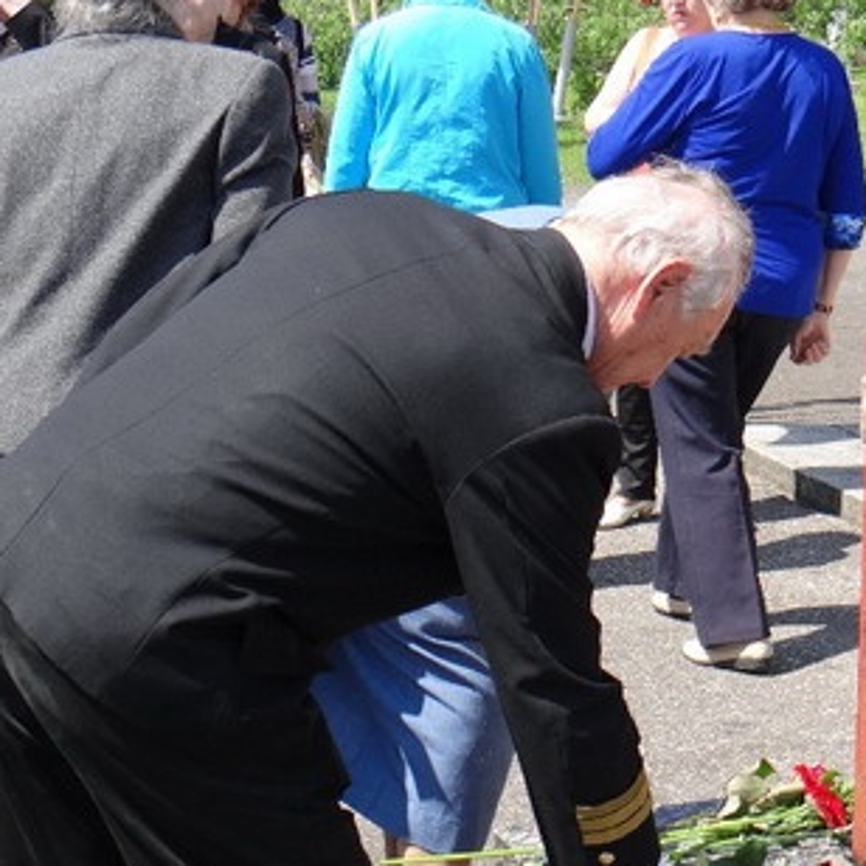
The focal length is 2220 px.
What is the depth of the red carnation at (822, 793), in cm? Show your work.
Edge pixels: (806, 763), (845, 829)
Physical size: about 12.5 cm
Size in the image = sqrt((845 - 806)^2 + (829 - 763)^2) = 77 px
Depth = focal length * physical size / size in the image = 2220 * 12.5 / 77 = 360.4 cm
